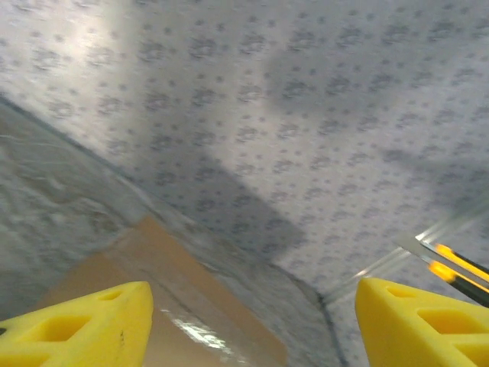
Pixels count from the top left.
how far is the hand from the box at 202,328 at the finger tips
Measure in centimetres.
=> around 22.7 cm
